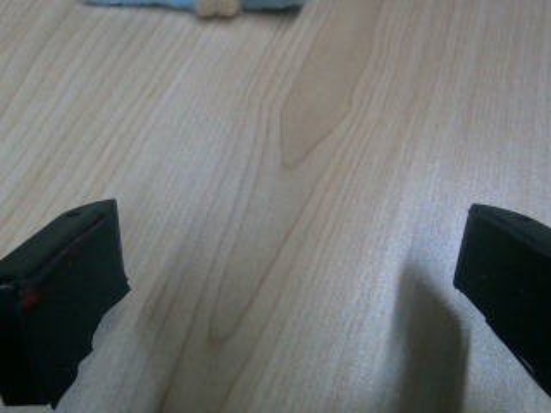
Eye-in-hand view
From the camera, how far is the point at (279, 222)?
I'd say 11.6 centimetres.
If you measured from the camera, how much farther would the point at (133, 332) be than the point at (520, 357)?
2.8 centimetres, approximately.
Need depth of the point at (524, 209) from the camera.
11.9 centimetres from the camera.
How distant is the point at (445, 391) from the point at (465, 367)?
That's roughly 0.9 centimetres.
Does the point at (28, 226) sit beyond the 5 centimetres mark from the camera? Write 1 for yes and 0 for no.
1
